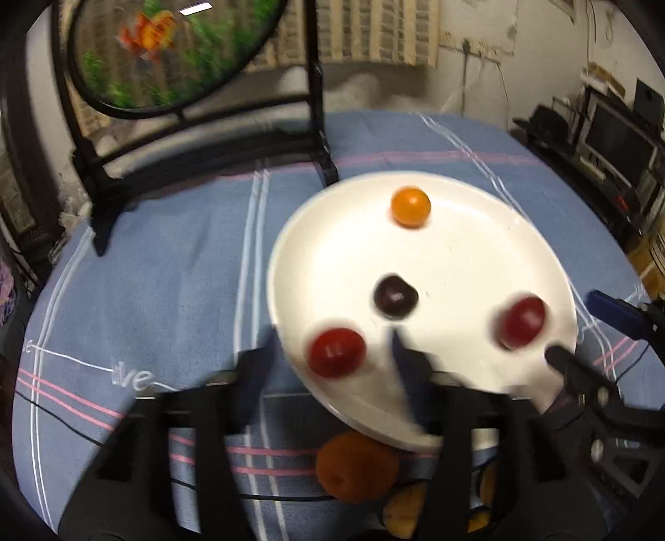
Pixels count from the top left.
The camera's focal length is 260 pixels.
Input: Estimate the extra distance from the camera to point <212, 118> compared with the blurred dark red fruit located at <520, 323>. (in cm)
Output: 11.4
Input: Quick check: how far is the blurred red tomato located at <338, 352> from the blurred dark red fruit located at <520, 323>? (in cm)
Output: 12.4
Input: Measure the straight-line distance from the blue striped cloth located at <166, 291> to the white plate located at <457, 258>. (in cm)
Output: 26.8
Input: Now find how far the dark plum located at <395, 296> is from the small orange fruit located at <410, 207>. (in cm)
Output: 9.7
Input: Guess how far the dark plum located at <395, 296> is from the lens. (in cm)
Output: 16.4
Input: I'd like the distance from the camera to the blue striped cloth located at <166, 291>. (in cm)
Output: 19.9
